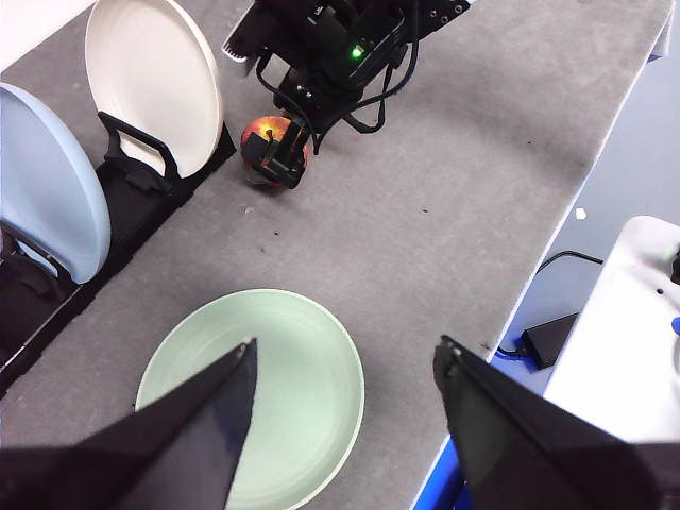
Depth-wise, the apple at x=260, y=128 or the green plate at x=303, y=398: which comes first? The green plate
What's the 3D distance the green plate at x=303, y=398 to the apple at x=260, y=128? 292 mm
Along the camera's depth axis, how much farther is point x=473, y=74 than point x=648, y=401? 195 mm
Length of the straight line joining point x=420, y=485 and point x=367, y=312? 158 mm
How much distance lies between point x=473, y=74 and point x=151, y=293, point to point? 472 mm
